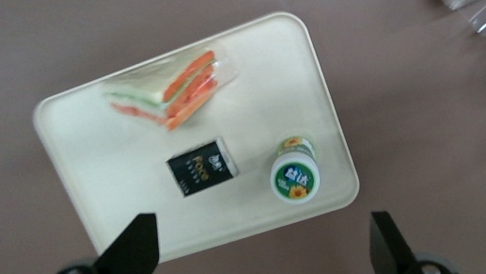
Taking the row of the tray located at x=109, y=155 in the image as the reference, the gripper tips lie below it.
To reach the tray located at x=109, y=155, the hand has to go left.
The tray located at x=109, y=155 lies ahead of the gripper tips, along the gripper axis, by 33 cm.
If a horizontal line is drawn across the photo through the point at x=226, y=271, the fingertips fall above it.
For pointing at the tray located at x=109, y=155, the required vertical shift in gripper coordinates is down.
